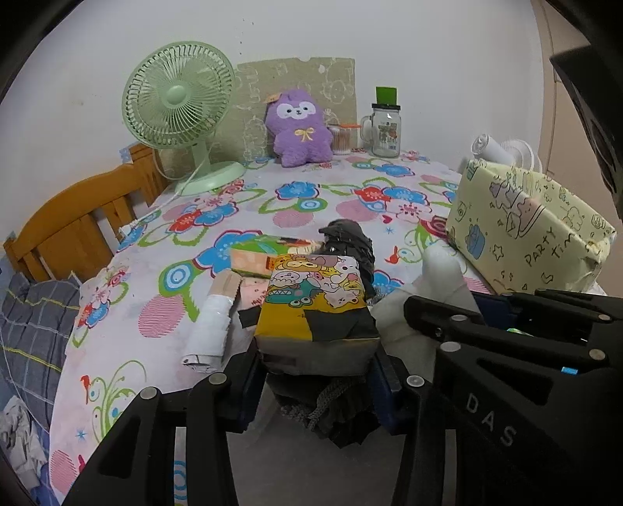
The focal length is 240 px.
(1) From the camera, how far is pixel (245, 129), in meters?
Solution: About 0.535 m from the camera.
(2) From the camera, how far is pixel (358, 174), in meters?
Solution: About 0.432 m from the camera.
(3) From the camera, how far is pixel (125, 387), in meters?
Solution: About 0.134 m from the camera.
